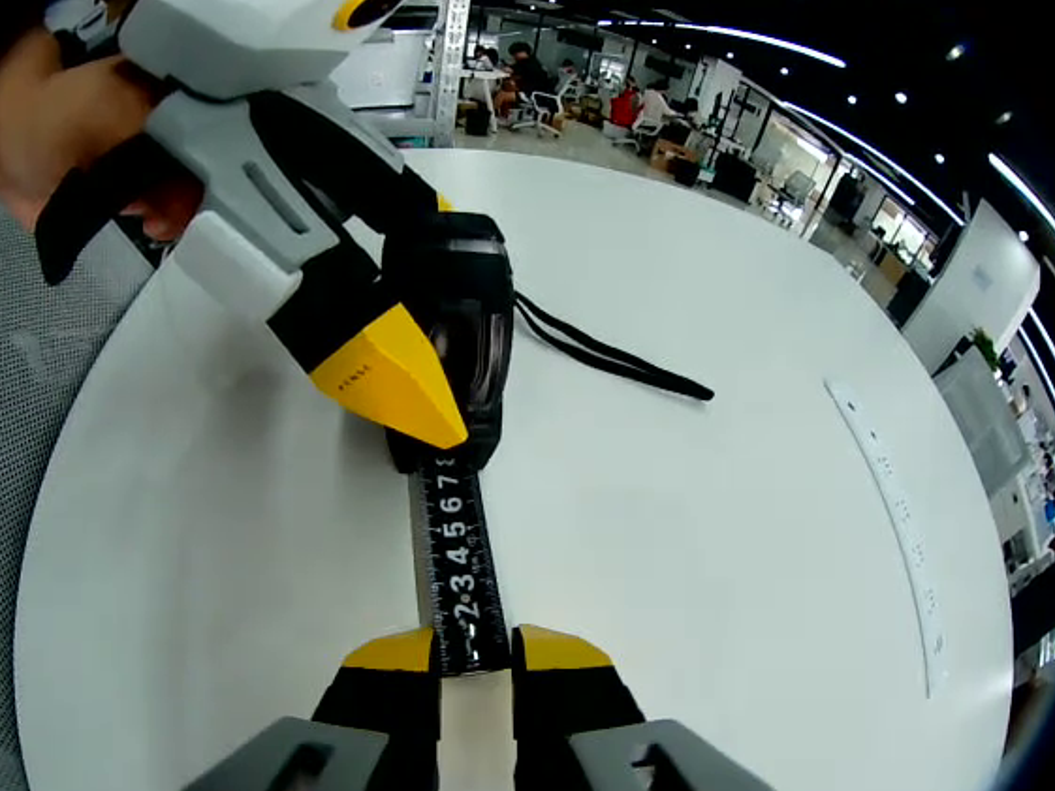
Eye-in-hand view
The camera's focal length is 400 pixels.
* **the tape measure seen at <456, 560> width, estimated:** 2.3 centimeters
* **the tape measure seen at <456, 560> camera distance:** 13.0 centimeters
